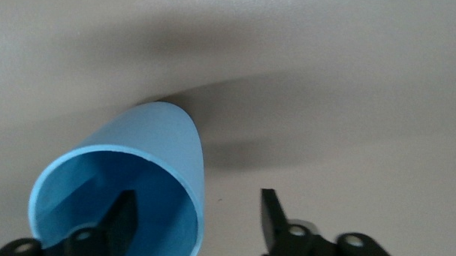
Point to the cup. (x=137, y=170)
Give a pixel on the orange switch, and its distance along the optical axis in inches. No orange switch visible
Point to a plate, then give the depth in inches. No plate visible
